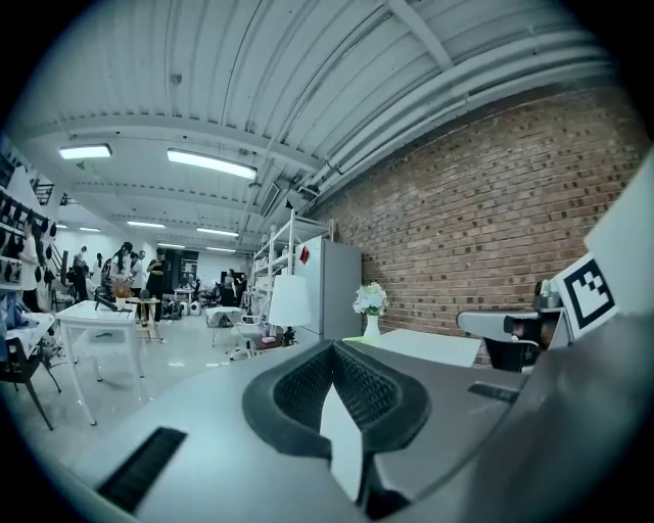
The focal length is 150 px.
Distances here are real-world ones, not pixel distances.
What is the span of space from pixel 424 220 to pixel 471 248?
0.440 m

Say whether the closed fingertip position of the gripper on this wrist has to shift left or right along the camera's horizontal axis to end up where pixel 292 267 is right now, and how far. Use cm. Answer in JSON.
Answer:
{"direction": "left", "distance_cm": 41.9}

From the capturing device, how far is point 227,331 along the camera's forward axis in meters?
2.840

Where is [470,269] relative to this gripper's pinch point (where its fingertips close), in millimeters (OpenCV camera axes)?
(966, -3, 733)

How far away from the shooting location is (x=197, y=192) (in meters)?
2.585

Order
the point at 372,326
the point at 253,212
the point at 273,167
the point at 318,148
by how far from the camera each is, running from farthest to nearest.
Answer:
the point at 253,212 → the point at 273,167 → the point at 318,148 → the point at 372,326

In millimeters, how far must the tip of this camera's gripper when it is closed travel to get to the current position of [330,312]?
1239

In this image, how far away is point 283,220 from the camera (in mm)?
3320

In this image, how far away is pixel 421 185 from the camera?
116.9 centimetres

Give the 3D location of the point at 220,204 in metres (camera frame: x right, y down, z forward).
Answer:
(-2.406, -1.269, 2.902)

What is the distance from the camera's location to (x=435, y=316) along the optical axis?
100.7 cm

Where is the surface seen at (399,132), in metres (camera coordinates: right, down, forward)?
(0.688, -1.274, 1.174)

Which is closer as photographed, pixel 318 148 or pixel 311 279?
pixel 311 279

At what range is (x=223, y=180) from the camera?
233.2 centimetres

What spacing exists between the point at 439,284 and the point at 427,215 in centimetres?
57.2

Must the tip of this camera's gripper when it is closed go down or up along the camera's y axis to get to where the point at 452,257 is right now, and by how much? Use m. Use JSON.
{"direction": "up", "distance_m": 0.083}

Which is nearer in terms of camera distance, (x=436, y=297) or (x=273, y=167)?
(x=436, y=297)

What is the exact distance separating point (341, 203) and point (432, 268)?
1468 mm

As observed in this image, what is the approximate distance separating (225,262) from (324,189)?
428.4cm

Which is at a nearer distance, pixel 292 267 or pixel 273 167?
pixel 292 267

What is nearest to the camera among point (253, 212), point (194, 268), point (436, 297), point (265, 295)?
point (436, 297)

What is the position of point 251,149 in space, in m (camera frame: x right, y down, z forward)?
(-0.955, -1.399, 1.555)

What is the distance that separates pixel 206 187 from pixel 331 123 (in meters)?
2.709

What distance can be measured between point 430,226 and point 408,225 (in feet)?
0.684

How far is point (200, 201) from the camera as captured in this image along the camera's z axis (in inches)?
105.16

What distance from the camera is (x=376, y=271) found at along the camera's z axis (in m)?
1.519

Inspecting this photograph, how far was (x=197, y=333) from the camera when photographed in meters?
2.429
